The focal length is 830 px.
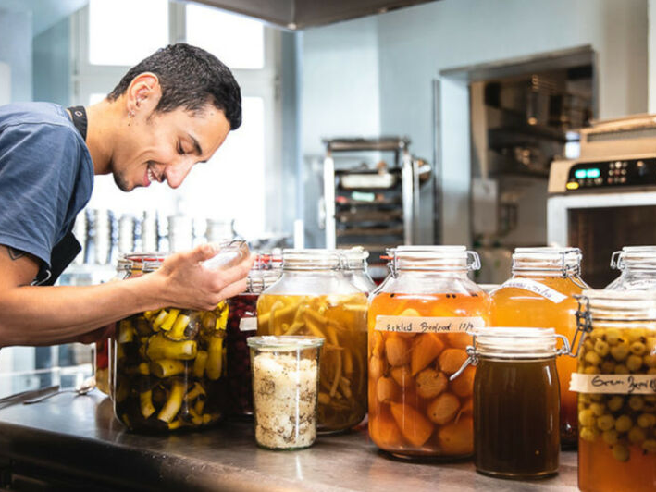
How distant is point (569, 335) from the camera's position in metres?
1.04

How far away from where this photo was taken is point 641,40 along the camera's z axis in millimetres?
4010

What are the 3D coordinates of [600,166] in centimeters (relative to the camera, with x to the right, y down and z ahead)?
(110, -32, 329)

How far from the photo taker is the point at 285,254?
47.4 inches

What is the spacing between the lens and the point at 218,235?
14.6ft

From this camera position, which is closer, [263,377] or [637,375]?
[637,375]

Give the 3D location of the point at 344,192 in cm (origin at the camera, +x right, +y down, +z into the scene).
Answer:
(10, -30, 471)

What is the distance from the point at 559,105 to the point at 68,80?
11.9 ft

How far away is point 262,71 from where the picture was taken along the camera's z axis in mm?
4938

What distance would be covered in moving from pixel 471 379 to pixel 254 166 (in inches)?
157

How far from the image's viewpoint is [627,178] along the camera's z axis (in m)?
3.20

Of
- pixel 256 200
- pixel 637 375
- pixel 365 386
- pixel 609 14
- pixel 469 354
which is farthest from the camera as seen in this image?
pixel 256 200

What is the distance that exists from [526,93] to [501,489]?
5.36 meters

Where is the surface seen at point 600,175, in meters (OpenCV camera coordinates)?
(1.10, -0.29, 3.29)

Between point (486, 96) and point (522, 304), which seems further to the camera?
point (486, 96)

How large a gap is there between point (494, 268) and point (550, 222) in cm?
158

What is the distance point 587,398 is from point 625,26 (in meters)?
3.69

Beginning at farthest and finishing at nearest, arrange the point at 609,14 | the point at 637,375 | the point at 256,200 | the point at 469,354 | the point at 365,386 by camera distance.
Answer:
the point at 256,200 > the point at 609,14 > the point at 365,386 > the point at 469,354 > the point at 637,375

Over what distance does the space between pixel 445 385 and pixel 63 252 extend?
28.2 inches

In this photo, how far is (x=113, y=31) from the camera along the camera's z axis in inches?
179

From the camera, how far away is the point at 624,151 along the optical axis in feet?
11.1

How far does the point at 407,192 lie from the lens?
461 cm

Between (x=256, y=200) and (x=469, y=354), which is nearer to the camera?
(x=469, y=354)
